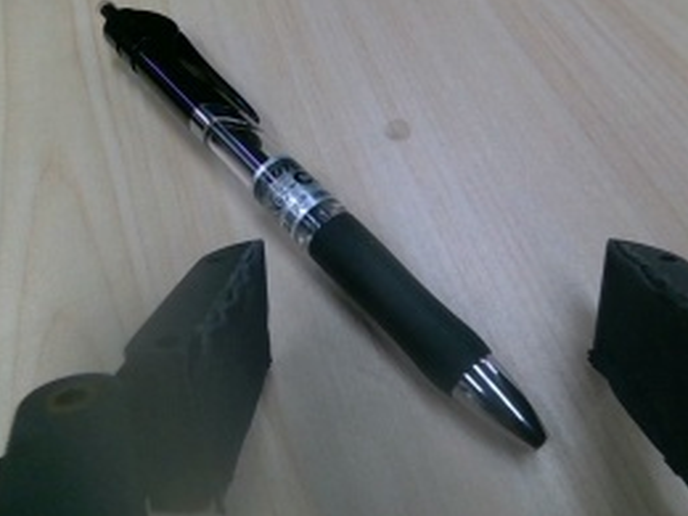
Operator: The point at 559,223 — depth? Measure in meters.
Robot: Depth: 0.117m.
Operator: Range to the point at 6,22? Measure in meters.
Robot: That's 0.166m.
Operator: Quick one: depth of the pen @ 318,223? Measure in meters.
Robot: 0.112m from the camera.
